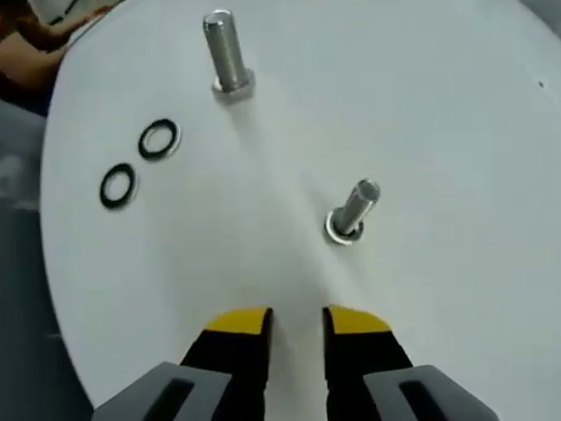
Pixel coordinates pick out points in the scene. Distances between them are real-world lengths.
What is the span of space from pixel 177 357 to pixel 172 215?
85 mm

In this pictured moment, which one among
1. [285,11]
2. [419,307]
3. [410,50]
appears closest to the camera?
[419,307]

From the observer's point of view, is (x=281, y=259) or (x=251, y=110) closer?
(x=281, y=259)

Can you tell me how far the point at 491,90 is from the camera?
17.5 centimetres

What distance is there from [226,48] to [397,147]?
0.13 m

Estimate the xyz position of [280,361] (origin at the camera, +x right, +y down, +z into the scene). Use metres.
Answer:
(0.000, 0.081, 0.121)

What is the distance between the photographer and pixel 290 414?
0.11 metres

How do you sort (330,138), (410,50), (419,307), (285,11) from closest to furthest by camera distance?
(419,307) < (330,138) < (410,50) < (285,11)

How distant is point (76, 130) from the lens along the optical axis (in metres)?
0.18

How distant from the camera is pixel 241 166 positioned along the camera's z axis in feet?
0.52

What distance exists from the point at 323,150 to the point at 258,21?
6.66 inches

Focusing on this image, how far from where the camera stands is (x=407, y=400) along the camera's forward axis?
0.05 meters

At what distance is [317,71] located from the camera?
181 mm

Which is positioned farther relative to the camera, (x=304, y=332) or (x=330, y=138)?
(x=330, y=138)

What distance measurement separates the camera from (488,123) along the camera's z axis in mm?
162

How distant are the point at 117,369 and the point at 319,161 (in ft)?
0.63

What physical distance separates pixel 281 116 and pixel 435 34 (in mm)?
222

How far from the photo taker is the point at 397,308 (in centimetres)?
12.6

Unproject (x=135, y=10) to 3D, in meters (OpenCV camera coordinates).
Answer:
(-0.222, -0.295, 0.253)

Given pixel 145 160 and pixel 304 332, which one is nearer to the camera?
pixel 304 332

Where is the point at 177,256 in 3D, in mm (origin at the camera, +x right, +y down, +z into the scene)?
(-60, 27, 141)

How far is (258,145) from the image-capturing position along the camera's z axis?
0.16m

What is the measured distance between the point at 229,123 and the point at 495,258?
20.8 centimetres
